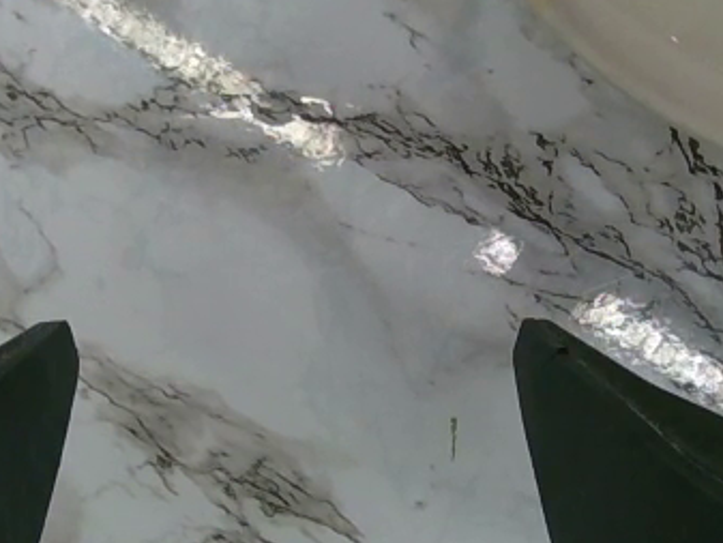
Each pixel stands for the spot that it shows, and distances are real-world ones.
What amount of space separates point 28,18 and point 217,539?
0.172 m

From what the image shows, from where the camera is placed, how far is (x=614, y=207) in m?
0.202

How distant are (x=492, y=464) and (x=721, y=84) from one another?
0.378 ft

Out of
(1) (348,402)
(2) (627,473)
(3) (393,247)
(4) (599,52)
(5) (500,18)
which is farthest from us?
(1) (348,402)

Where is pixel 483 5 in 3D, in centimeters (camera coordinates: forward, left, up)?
(19.4, -2.8, 6.2)

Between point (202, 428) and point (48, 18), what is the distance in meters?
0.130

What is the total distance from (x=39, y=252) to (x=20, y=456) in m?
0.148

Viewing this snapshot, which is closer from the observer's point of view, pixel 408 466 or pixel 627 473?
pixel 627 473

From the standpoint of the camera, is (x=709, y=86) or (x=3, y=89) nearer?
(x=709, y=86)

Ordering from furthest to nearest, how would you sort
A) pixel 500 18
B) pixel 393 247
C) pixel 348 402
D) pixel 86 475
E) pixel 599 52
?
pixel 86 475
pixel 348 402
pixel 393 247
pixel 500 18
pixel 599 52

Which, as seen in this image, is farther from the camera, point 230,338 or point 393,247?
point 230,338

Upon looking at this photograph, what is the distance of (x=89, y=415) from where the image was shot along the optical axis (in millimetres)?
275

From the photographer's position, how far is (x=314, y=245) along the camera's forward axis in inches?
9.01

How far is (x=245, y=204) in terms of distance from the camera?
0.757 ft

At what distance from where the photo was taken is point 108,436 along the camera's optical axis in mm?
275

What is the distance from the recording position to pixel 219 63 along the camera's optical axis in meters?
0.219

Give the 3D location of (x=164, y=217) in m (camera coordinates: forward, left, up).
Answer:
(0.240, 0.057, 0.016)

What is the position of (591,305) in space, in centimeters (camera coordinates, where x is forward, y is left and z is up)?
(21.1, -5.7, -0.8)

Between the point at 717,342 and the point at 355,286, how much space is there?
0.091 metres

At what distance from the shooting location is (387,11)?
0.660 ft

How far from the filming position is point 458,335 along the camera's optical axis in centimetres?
22.5

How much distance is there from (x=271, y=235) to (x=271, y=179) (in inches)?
0.63

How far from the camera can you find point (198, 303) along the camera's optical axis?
0.247m
